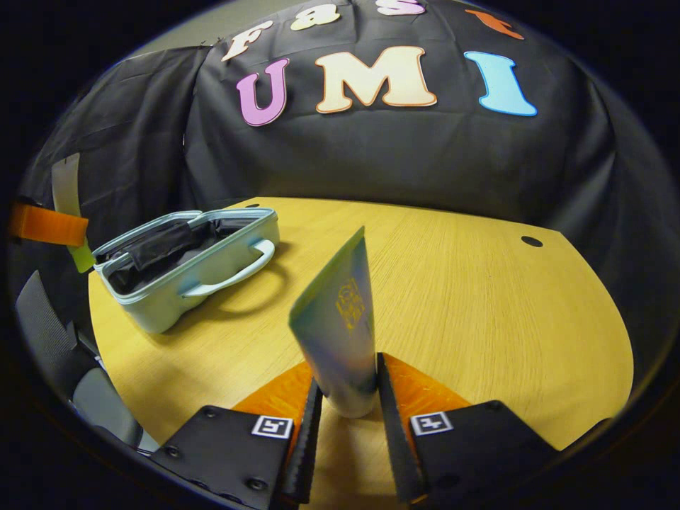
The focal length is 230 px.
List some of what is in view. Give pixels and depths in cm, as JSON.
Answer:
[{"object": "suitcase", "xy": [193, 269], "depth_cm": 26.3}]

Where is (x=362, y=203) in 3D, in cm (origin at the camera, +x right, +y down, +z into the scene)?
(6.9, -18.2, 69.0)

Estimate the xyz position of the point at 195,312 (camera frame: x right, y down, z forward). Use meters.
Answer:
(-0.214, 0.093, 0.278)

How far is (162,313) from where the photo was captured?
22.6cm

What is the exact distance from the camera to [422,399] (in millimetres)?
81

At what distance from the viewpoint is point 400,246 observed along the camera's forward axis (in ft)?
1.392

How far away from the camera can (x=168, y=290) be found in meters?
0.233

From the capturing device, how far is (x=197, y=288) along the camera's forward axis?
268mm

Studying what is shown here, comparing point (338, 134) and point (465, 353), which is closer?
point (465, 353)

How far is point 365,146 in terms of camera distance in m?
0.606

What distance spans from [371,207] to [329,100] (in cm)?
42.7

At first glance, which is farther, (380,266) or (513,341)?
(380,266)

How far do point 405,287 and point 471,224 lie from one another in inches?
13.66

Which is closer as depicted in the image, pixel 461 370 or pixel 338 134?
pixel 461 370

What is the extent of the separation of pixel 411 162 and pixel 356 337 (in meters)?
0.626

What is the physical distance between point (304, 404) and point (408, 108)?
2.360 ft

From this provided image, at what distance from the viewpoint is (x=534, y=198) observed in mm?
464

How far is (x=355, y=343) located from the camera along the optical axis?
9.5 centimetres
